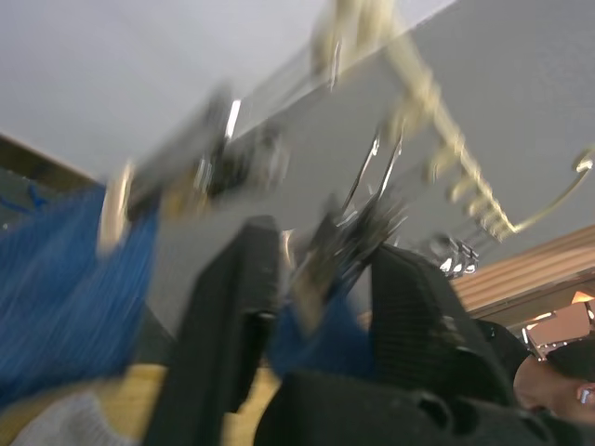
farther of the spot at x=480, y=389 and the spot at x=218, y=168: spot at x=218, y=168
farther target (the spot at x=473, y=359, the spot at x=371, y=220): spot at x=371, y=220
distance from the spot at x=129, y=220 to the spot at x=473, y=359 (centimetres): 10.3
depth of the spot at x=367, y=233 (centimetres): 10.4
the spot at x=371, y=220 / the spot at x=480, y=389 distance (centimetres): 5.2
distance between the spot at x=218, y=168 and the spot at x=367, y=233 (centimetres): 5.0
